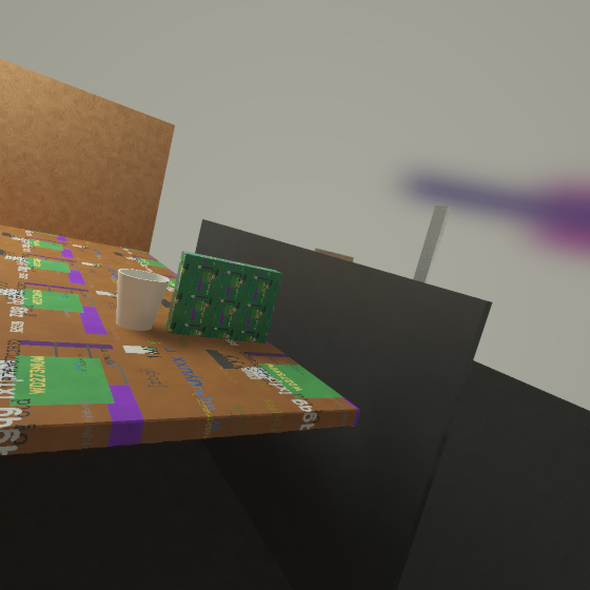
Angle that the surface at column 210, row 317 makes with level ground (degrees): 90
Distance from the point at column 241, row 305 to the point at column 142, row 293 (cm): 19.5
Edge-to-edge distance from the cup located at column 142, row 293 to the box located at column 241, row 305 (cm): 1.6
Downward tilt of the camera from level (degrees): 8
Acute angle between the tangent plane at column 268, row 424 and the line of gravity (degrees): 0
